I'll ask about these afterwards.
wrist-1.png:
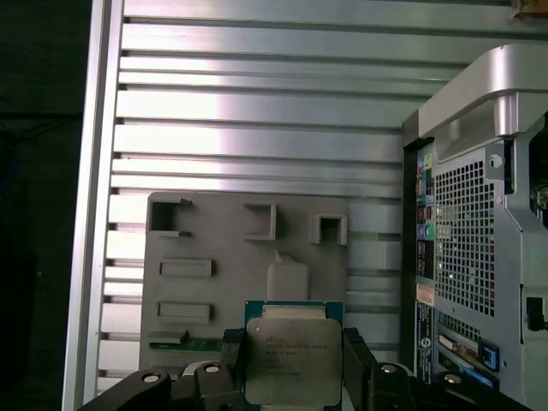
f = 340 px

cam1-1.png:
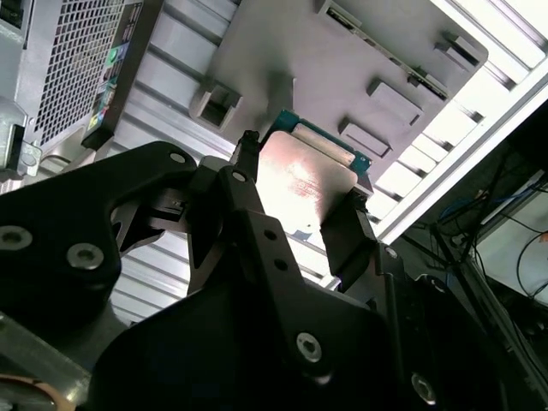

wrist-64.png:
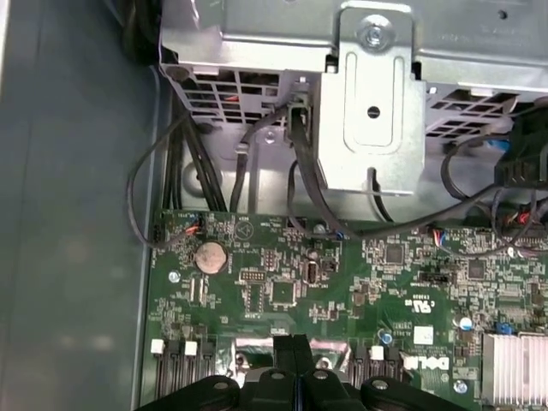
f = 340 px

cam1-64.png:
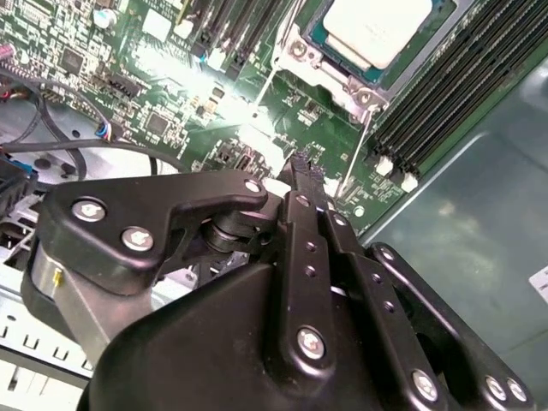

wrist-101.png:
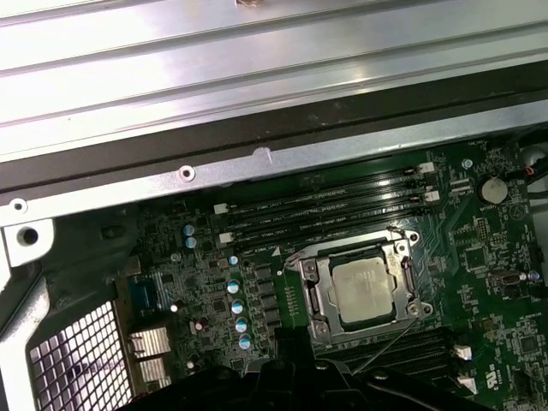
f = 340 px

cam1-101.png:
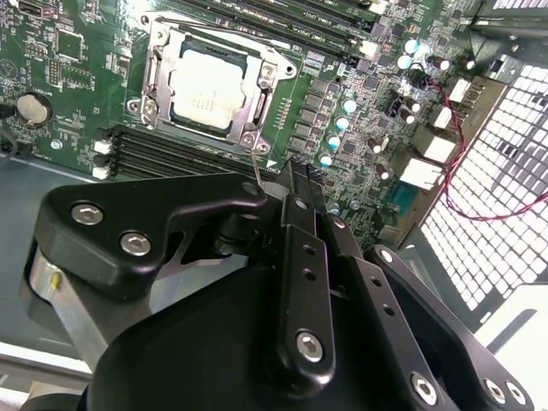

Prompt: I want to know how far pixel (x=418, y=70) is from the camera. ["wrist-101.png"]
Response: 0.28 meters

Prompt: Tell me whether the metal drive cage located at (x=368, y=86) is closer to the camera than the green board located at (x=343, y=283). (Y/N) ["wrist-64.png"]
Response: Y

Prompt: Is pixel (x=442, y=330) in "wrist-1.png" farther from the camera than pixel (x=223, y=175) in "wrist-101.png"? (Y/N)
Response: Y

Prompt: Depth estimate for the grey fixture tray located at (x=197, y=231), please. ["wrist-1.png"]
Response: 0.37 meters

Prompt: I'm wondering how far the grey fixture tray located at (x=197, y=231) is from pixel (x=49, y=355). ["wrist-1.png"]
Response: 1.17 meters

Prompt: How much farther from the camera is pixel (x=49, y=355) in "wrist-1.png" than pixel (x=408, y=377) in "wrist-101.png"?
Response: 1.07 meters

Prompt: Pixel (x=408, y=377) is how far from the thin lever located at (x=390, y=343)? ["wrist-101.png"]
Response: 0.16 meters

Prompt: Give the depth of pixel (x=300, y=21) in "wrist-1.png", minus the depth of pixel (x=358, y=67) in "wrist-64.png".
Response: 0.24 meters

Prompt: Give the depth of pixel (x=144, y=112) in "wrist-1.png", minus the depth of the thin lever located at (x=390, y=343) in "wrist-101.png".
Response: 0.13 meters

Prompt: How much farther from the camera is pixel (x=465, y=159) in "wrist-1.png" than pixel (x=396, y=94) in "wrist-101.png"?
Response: 0.17 meters

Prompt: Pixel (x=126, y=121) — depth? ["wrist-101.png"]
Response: 0.27 meters

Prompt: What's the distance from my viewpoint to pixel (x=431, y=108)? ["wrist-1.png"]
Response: 0.30 meters

